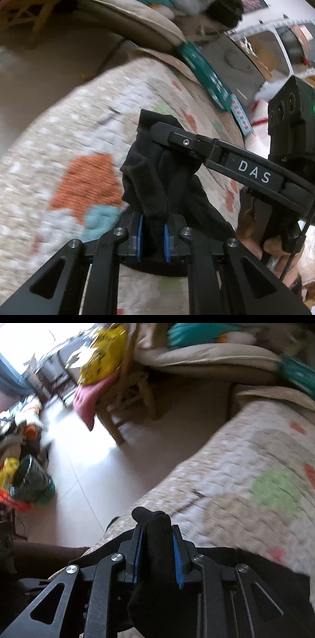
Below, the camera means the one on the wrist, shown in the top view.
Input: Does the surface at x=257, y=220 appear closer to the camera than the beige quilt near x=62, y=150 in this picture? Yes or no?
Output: Yes.
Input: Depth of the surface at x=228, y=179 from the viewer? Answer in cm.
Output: Approximately 53.5 centimetres.
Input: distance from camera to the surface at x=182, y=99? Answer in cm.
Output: Approximately 41.6 centimetres.
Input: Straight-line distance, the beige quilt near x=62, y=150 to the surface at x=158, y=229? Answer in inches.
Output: Approximately 5.8 inches.
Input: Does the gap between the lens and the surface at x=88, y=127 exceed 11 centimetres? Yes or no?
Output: Yes.
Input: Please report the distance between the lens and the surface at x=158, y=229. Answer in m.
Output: Approximately 0.097 metres.
